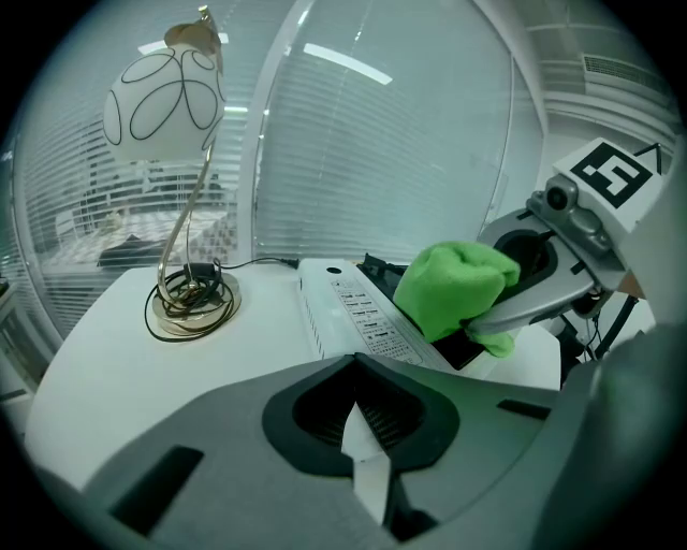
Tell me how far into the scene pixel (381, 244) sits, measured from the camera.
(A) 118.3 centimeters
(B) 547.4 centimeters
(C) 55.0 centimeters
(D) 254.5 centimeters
(C) 55.0 centimeters
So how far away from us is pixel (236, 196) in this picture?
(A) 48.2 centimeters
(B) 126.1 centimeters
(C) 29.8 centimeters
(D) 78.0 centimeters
(C) 29.8 centimeters
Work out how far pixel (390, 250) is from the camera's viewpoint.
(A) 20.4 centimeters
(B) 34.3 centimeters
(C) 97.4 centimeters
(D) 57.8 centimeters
(D) 57.8 centimeters
